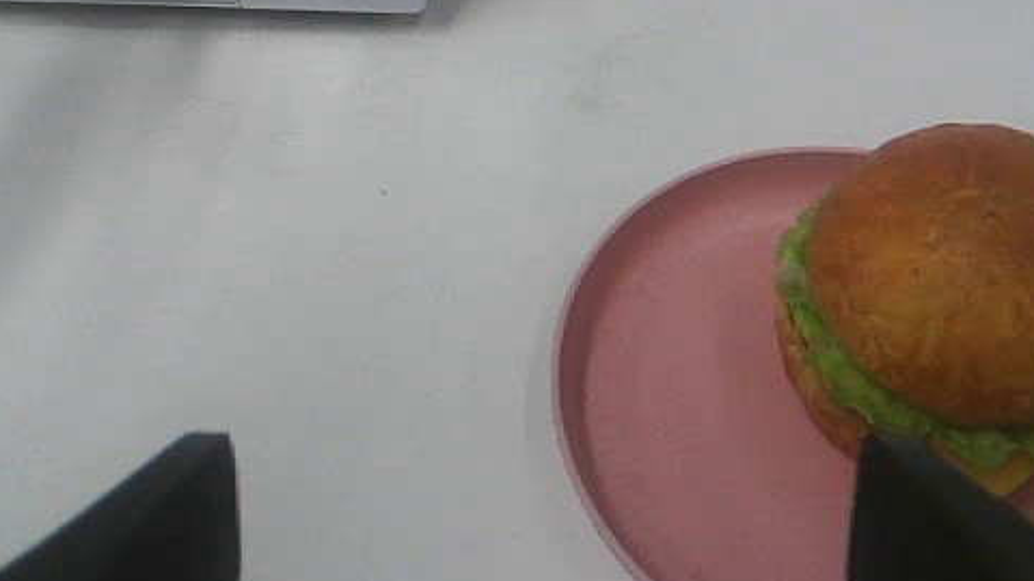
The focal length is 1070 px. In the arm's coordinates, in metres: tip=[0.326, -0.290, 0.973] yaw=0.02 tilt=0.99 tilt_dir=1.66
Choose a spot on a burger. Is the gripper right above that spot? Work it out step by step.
Burger: pixel (974, 303)
Spot straight below the gripper: below the image
Gap right in the image ≈ 0.110 m
Gap up in the image ≈ 0.116 m
Image right, in the arm's axes = (cos(yaw), sin(yaw)) = (cos(0.02), sin(0.02)) = (1.000, 0.020)
Image up, in the arm's axes = (-sin(yaw), cos(yaw)) = (-0.020, 1.000)
Move = gap right × image right + gap up × image up = 0.110 × (1.000, 0.020) + 0.116 × (-0.020, 1.000) = (0.108, 0.118) m
Target = tip + move = (0.326, -0.290) + (0.108, 0.118) = (0.434, -0.172) m
Length of the move = √(0.108² + 0.118²) = 0.160 m
Lined up (within 0.02 m)? 0.160 ≥ 0.02, so no
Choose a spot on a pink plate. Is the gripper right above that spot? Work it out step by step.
Pink plate: pixel (678, 417)
Spot straight below the gripper: below the image
Gap right in the image ≈ 0.029 m
Gap up in the image ≈ 0.125 m
Image right, in the arm's axes = (cos(yaw), sin(yaw)) = (cos(0.02), sin(0.02)) = (1.000, 0.020)
Image up, in the arm's axes = (-sin(yaw), cos(yaw)) = (-0.020, 1.000)
Move = gap right × image right + gap up × image up = 0.029 × (1.000, 0.020) + 0.125 × (-0.020, 1.000) = (0.027, 0.126) m
Target = tip + move = (0.326, -0.290) + (0.027, 0.126) = (0.353, -0.164) m
Length of the move = √(0.027² + 0.126²) = 0.129 m
Lined up (within 0.02 m)? 0.129 ≥ 0.02, so no
